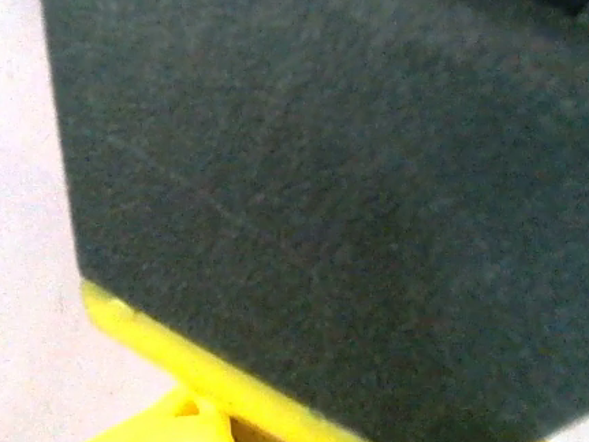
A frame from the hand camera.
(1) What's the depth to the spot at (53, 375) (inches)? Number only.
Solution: 9.3
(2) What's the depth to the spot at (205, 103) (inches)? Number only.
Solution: 1.5
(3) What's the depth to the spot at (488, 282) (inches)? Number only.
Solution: 1.4
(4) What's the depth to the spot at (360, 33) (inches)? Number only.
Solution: 1.3
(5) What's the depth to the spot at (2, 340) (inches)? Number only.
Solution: 9.8
